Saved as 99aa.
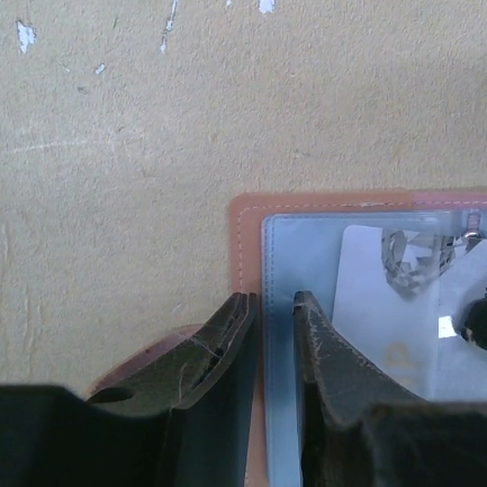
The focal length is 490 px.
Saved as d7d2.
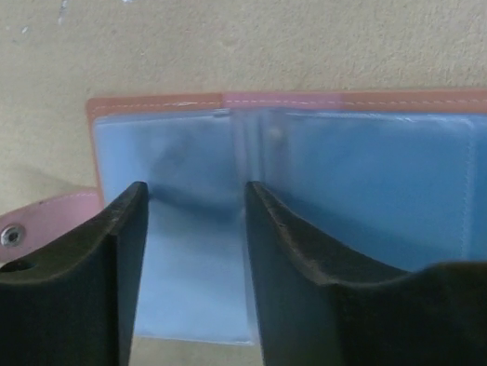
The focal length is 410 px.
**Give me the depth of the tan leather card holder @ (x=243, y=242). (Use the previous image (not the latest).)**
15.5 centimetres.

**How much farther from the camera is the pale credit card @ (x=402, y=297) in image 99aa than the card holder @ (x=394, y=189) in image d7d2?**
2.3 centimetres.

